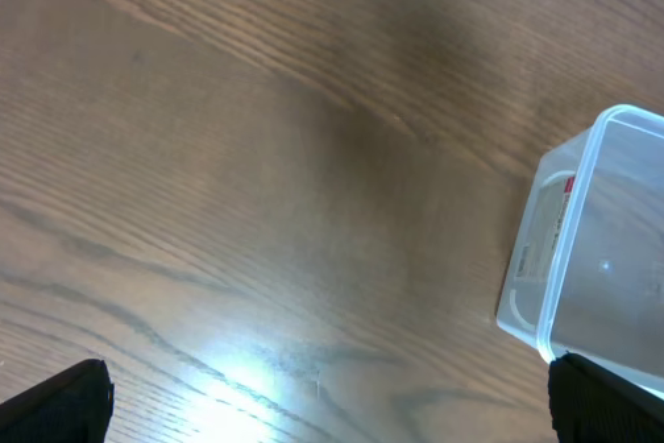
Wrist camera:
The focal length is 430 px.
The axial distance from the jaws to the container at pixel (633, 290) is 24.9 centimeters.
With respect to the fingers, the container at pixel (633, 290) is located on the right.
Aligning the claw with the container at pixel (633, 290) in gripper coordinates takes 26.1 centimeters right and 15.0 centimeters down.
